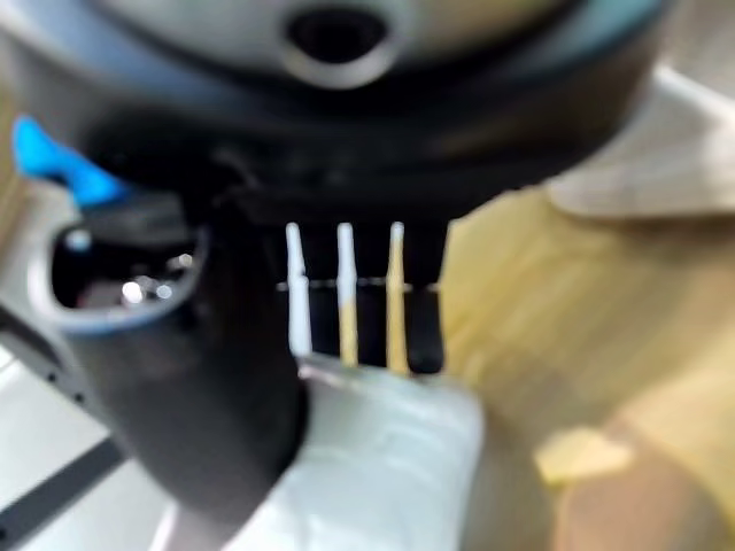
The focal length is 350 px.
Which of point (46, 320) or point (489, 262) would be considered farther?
point (489, 262)

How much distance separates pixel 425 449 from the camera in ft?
0.307

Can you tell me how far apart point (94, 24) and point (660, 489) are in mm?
133

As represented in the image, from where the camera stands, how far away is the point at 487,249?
6.74 inches

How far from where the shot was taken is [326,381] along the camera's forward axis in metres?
0.095

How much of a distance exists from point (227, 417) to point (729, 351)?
118 mm

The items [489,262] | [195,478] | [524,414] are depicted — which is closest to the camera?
[195,478]

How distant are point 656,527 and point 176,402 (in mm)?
107

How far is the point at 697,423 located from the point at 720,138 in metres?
0.074

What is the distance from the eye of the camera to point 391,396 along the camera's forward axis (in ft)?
0.319

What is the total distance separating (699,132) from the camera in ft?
0.307

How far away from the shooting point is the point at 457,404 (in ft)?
0.341

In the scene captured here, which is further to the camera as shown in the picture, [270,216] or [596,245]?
[596,245]

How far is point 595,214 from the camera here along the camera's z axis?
130mm

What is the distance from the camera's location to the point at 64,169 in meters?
0.053

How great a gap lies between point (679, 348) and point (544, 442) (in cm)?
4.6

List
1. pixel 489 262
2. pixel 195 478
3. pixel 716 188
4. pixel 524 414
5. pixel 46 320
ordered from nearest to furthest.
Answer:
pixel 46 320 → pixel 195 478 → pixel 716 188 → pixel 524 414 → pixel 489 262

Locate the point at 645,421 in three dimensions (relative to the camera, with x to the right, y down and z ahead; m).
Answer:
(0.073, 0.036, 0.089)

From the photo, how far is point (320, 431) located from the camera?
0.290 feet

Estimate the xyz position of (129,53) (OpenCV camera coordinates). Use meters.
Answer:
(-0.028, -0.027, 0.040)

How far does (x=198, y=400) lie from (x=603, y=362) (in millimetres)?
112

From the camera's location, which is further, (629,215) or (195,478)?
(629,215)

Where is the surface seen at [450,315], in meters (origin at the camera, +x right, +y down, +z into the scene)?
(0.043, 0.015, 0.173)
